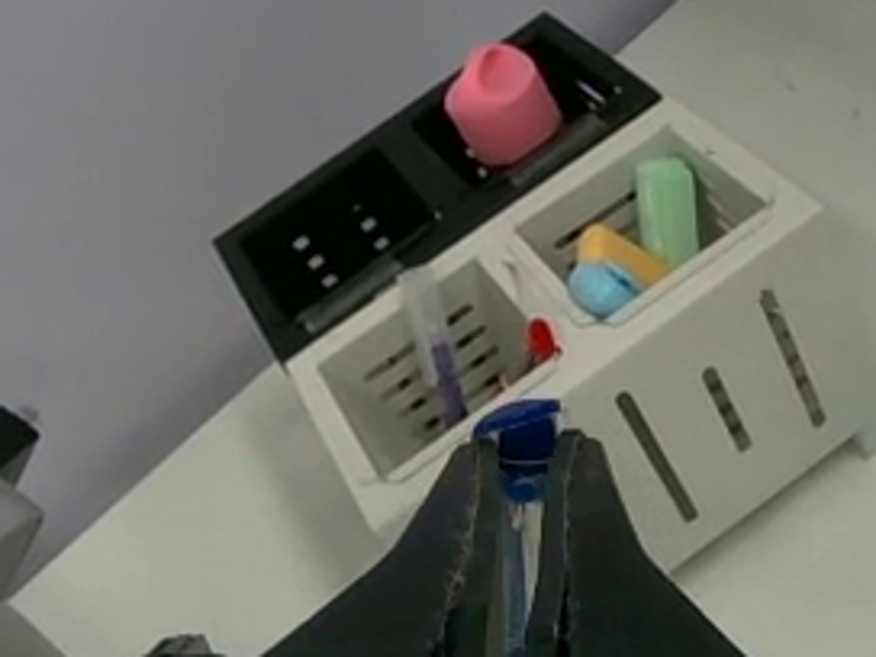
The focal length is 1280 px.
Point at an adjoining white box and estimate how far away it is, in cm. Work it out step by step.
Location: (735, 371)
Endpoints: (496, 216), (710, 538)
Size in pixels = √((710 - 496)² + (538 - 216)²) = 387 px
Actual size ≈ 14.9 cm
Distance = focal length × actual size / size in pixels = 1280 × 14.9 / 387 = 49.3 cm
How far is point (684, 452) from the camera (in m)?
0.463
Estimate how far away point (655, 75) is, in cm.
75.8
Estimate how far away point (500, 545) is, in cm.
11.0
